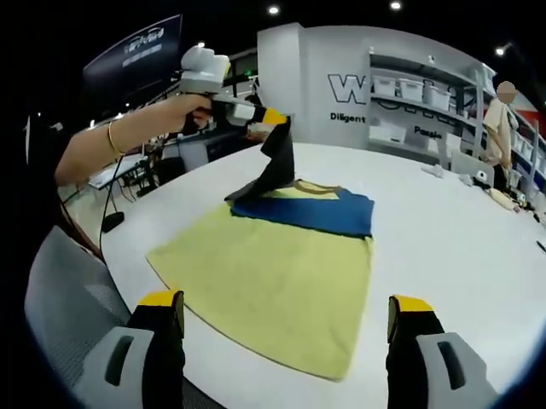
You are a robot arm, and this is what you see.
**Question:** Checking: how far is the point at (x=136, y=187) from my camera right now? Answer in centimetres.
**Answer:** Around 283.5cm.

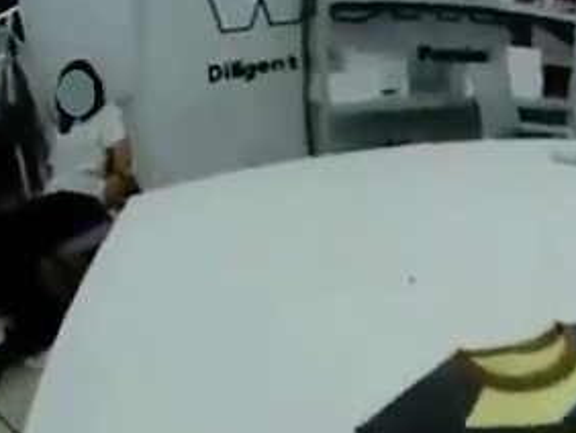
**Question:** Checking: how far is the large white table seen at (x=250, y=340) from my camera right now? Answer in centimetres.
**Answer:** Around 44.5cm.

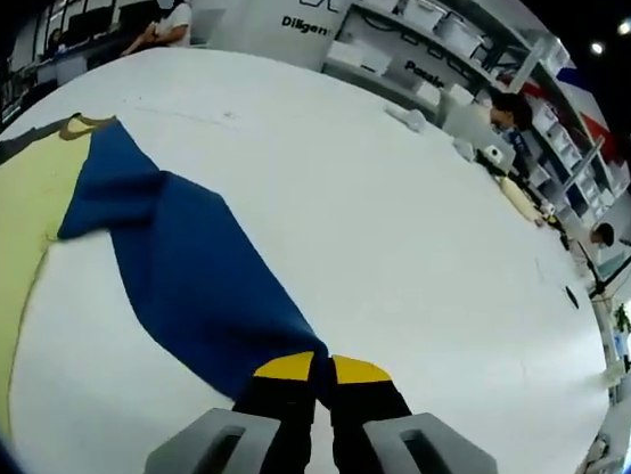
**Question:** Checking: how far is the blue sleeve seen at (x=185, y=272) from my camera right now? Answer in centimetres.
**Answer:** Around 14.3cm.

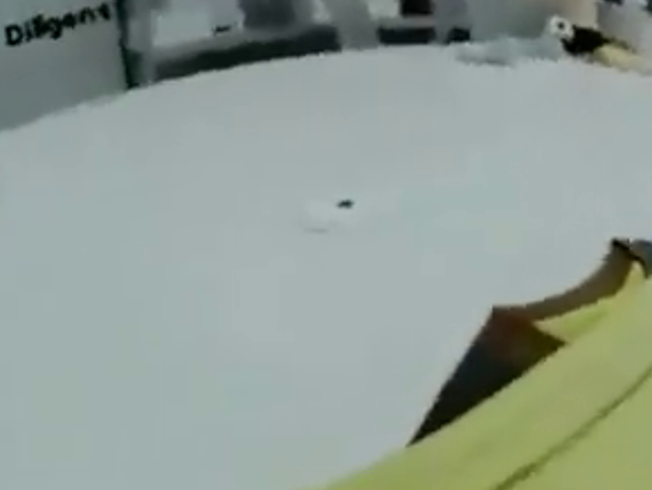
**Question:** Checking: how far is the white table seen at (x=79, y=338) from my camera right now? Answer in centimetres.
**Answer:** Around 21.4cm.

